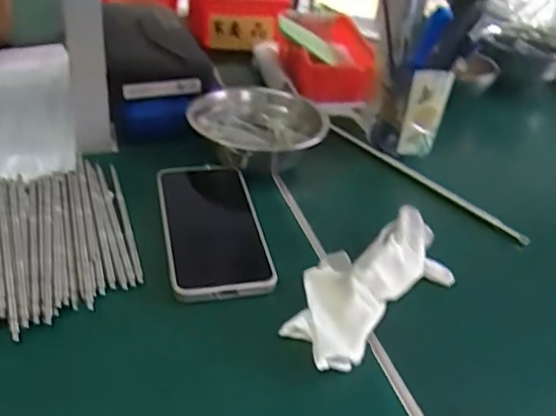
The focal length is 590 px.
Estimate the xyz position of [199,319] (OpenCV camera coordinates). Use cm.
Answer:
(-5.3, 7.5, 39.5)

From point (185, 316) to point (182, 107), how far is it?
0.246 m

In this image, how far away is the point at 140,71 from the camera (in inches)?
22.68

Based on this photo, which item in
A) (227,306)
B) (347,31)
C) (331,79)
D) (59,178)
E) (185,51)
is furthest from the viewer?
(347,31)

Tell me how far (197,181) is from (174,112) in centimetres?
9.3

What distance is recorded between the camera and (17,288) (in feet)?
1.267

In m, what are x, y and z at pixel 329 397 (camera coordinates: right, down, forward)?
(0.032, 0.118, 0.367)

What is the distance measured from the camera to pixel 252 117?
1.924 ft

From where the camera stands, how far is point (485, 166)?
0.741 metres

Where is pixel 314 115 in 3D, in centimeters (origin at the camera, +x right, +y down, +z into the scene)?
(3.4, -8.5, 54.5)

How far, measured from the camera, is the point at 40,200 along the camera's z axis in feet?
1.469

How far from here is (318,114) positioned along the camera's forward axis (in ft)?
1.798

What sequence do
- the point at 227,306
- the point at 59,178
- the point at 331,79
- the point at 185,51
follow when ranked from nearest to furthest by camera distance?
the point at 227,306
the point at 59,178
the point at 185,51
the point at 331,79

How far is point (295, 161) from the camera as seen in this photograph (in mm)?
531

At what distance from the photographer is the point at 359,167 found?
22.91 inches

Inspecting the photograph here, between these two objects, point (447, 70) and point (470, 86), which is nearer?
point (447, 70)

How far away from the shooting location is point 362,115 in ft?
2.224

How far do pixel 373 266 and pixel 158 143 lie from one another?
251 millimetres

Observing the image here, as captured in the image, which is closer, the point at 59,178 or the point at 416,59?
the point at 59,178

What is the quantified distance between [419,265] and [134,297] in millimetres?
209

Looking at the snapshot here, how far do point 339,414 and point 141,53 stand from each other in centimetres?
35.1

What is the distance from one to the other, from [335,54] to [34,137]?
37.1 cm

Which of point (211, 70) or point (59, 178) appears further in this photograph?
point (211, 70)
